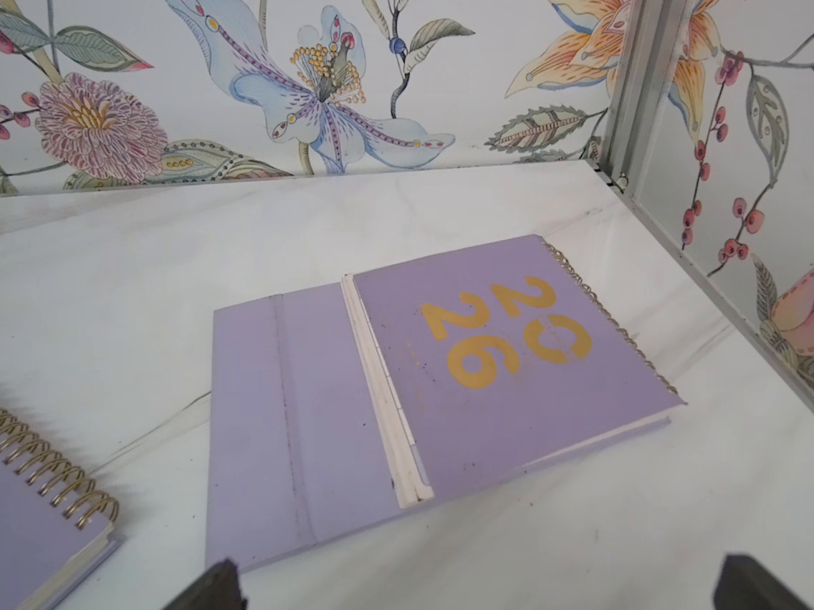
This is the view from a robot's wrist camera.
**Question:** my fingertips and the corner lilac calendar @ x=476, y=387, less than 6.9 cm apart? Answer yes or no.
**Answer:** no

